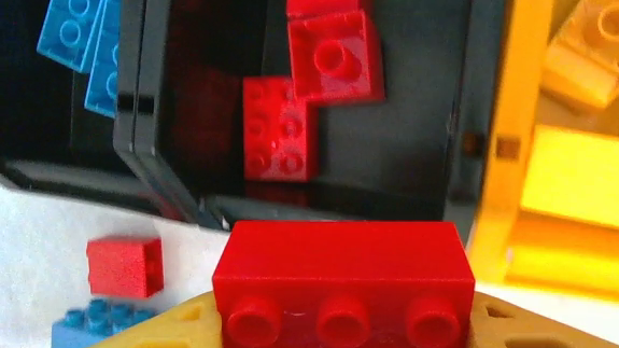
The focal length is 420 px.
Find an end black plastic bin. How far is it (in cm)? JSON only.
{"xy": [393, 156], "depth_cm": 20.6}
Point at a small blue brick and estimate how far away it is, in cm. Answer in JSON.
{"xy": [101, 94], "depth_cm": 22.1}
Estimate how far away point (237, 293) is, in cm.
7.3
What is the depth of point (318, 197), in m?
0.191
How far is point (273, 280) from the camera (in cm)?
7.2
